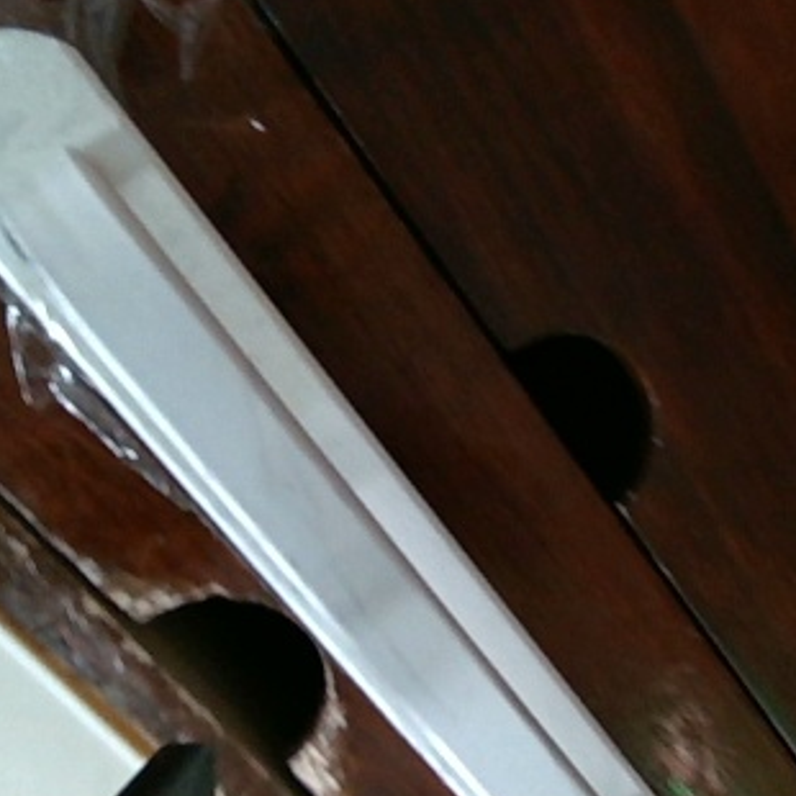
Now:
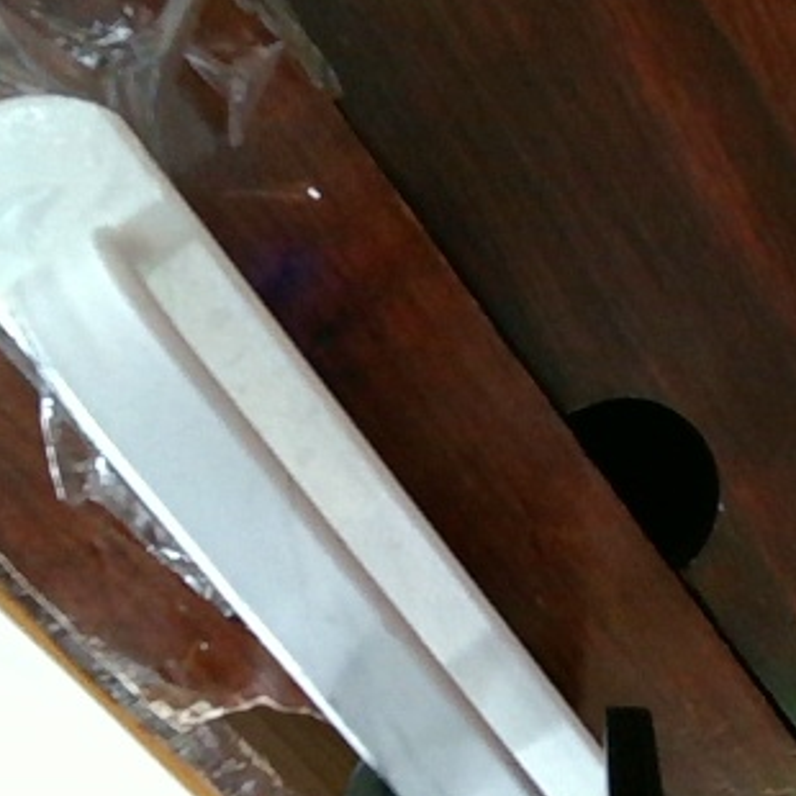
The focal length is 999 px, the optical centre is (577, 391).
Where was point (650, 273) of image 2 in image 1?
[589, 210]
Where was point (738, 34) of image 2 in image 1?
out of view
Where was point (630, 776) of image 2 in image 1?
on the gripper
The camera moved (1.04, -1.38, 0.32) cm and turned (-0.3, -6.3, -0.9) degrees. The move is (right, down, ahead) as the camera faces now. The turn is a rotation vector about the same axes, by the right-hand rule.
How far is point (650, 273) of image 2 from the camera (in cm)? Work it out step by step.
In image 1: (589, 210)
Lens distortion: small
Without the rotation = (589, 210) rotated by (0.3, 6.3, 0.9) degrees = (702, 204)
Shift in y = 204 − 273 = -69 px
Pixels from centre = 204 − 391 = -187 px
Depth = (focal length × move down − pixels from centre × move ahead) ÷ shift = (999 × (-1.38) − (-187) × 0.32) ÷ (-69) = (-1378.62 − (-59.84)) ÷ (-69) = -1318.78 ÷ (-69) = 19.1 cm
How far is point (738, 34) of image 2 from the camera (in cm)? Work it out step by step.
In image 1: out of view, so can't triangulate
Depth by eye ≈ 18.6 cm
